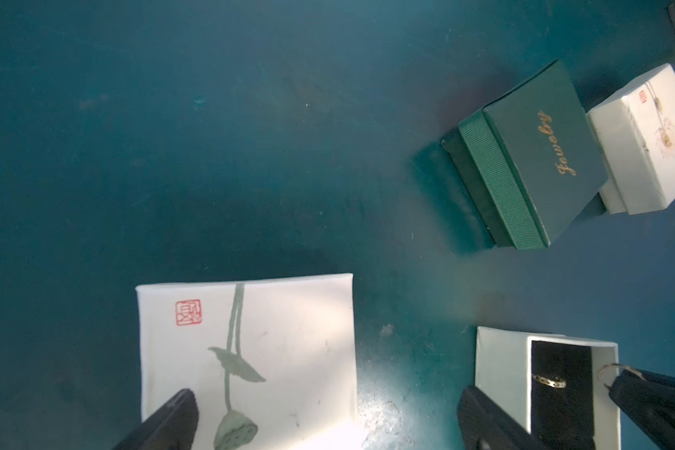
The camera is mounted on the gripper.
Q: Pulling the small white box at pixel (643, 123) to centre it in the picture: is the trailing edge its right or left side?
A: right
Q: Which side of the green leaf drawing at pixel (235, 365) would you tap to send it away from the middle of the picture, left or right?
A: right
